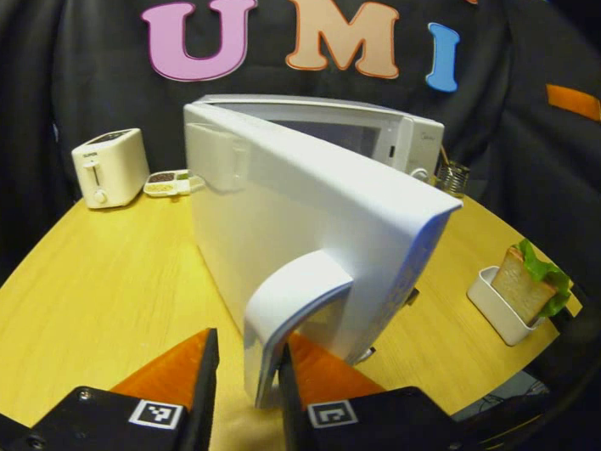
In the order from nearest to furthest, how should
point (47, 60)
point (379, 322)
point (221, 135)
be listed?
point (379, 322)
point (221, 135)
point (47, 60)

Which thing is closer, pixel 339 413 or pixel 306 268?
pixel 339 413

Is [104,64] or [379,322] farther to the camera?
[104,64]

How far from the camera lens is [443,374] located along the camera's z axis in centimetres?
25.0

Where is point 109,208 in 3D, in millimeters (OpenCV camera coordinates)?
(-416, -42, 487)

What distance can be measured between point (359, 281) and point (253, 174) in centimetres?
10.2

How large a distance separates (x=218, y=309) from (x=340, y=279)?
9.73 inches

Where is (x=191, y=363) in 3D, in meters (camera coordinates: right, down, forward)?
(-0.045, 0.071, 0.100)

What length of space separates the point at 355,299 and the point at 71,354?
312 mm

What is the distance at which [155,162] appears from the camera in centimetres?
67.3

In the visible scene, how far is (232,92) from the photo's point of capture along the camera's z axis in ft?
2.010

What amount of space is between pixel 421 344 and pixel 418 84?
31.51 inches

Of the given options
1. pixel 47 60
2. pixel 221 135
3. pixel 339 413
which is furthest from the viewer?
pixel 47 60

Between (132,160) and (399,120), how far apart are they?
0.554 metres

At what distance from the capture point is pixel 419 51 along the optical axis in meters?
0.620

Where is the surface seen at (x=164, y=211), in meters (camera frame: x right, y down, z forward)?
(-0.279, -0.034, 0.508)

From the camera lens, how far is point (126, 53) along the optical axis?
1.525 ft

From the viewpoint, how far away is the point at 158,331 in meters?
0.260

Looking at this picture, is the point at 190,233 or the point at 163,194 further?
the point at 163,194

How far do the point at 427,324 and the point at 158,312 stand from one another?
1.160 ft

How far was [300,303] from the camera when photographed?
10.6 cm

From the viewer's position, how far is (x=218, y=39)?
517mm

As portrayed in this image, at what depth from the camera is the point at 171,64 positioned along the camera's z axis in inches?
20.80
